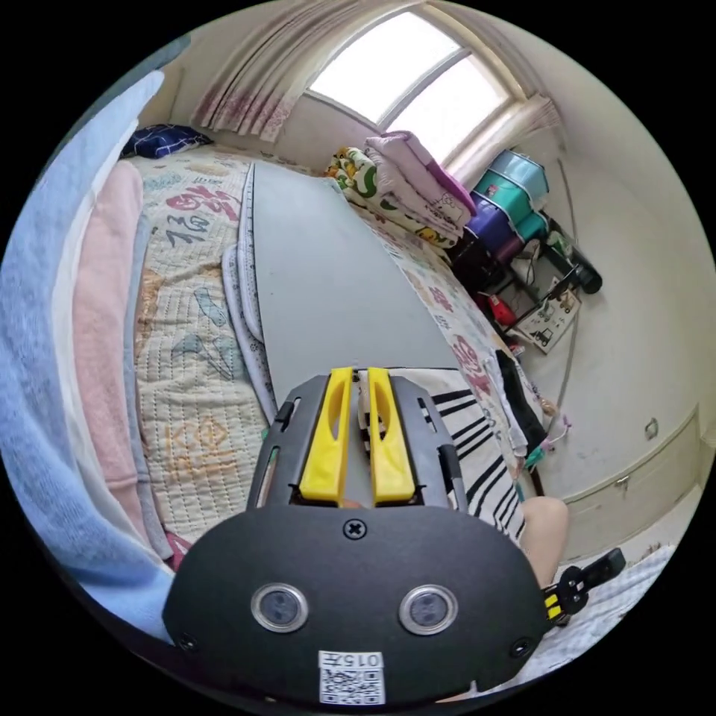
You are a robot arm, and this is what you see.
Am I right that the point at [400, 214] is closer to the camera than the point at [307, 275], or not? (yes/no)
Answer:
no
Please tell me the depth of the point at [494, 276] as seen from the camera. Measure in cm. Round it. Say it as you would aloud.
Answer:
one hundred ninety-nine centimetres
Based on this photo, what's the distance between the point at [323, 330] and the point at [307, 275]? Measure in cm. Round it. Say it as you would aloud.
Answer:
fourteen centimetres
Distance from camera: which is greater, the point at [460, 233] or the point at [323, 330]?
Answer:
the point at [460, 233]
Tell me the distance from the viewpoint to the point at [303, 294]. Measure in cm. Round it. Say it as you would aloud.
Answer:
thirty-four centimetres
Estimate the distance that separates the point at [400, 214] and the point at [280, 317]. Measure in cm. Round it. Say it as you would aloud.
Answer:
one hundred twenty-nine centimetres
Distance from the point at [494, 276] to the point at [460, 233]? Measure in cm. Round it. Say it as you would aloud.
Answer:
one hundred one centimetres
